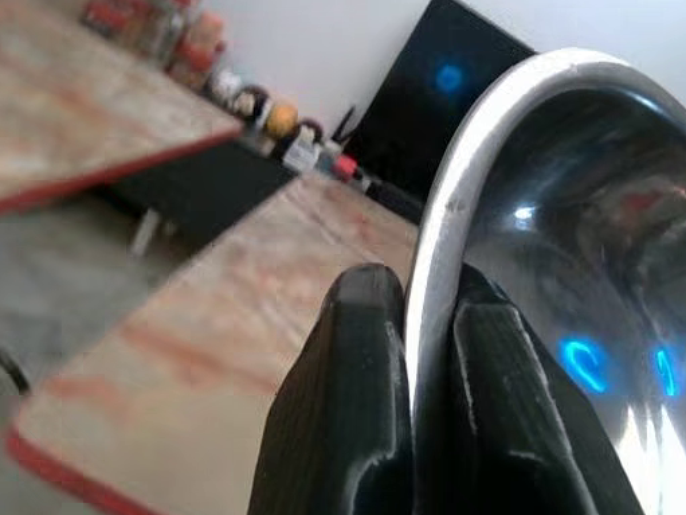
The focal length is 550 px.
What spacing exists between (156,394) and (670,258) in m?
0.287

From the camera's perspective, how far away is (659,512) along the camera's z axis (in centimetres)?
15.4

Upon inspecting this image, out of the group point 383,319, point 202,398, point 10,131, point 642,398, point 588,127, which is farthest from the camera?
point 10,131

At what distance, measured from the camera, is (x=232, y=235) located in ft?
1.990

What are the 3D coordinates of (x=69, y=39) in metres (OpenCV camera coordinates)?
(-0.445, -0.354, 0.896)

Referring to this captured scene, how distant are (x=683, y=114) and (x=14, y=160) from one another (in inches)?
19.94

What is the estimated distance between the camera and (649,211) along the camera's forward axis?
155 mm

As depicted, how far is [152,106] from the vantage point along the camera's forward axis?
0.854 meters

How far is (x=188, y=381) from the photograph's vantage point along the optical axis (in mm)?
362

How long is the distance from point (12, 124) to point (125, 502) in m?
0.417

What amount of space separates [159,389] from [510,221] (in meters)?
0.269

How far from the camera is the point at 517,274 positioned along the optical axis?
14.6 centimetres

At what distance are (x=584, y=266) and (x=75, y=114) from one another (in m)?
0.639

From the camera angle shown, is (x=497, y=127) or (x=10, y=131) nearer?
(x=497, y=127)

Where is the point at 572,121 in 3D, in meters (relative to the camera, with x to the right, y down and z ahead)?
(0.054, -0.032, 0.124)

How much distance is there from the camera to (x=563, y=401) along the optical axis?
0.062m

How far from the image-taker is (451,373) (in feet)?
0.227

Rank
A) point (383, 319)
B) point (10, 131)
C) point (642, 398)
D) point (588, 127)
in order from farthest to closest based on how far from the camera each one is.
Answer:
point (10, 131) → point (642, 398) → point (588, 127) → point (383, 319)

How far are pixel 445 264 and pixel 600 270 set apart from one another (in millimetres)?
104

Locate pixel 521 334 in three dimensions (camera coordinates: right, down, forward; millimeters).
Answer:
(23, 10, 69)

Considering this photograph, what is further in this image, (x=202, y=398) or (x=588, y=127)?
(x=202, y=398)

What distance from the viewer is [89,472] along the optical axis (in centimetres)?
26.7

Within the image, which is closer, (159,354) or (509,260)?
(509,260)
